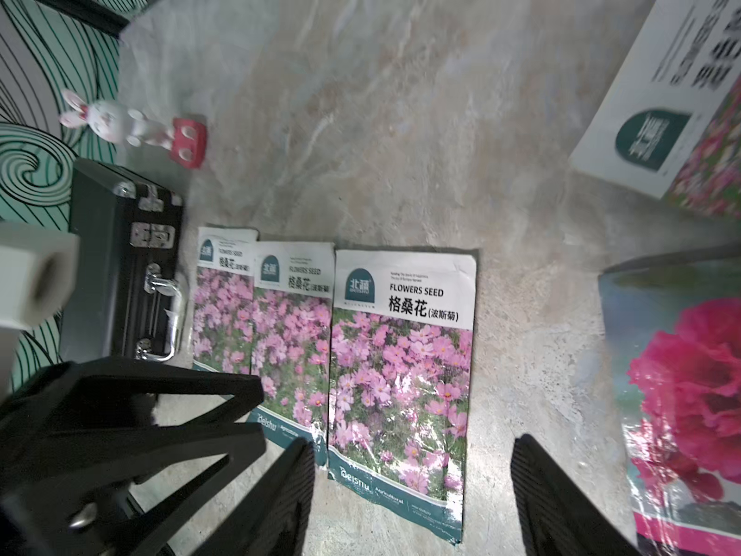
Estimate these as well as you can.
Which direction, left or right, would a camera pan that heads toward the rabbit figurine? left
Which way, right or left, is the correct direction to pan the camera to centre the rabbit figurine? left
Scanning upward from the bottom edge of the image, which of the magenta hollyhock packet at pixel x=405, y=296 or the rabbit figurine do you hit last? the rabbit figurine
